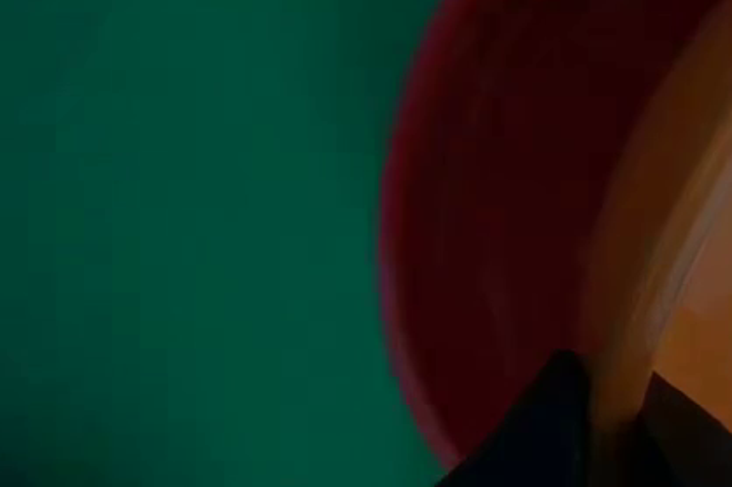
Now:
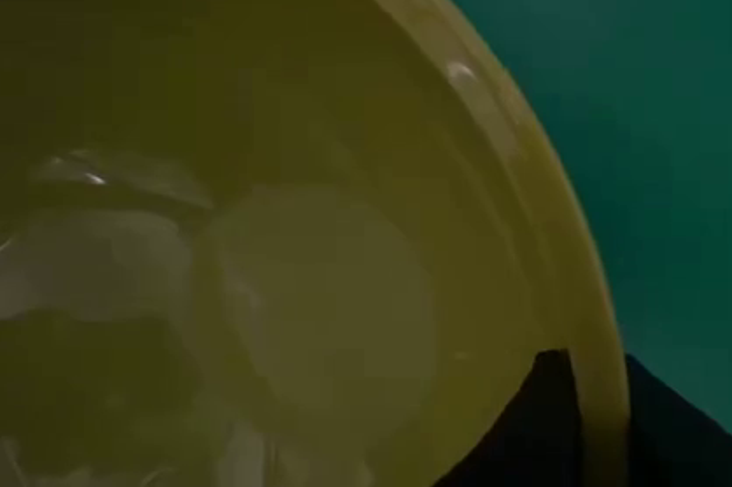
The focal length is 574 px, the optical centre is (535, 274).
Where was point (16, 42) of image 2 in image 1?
out of view
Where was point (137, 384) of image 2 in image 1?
out of view
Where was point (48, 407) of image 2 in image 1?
out of view
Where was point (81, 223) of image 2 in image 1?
out of view
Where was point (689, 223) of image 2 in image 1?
out of view
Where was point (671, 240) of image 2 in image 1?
out of view
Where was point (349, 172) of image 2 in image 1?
out of view
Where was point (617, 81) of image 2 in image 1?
[37, 449]
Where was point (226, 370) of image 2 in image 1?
out of view
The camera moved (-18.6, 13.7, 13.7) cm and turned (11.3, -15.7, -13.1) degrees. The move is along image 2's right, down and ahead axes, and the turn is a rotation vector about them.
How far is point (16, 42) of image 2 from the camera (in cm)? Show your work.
Match in image 1: out of view, so can't triangulate
Depth by eye ~ 11.9 cm
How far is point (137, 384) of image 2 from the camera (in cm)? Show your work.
Match in image 1: out of view, so can't triangulate
Depth by eye ~ 15.4 cm
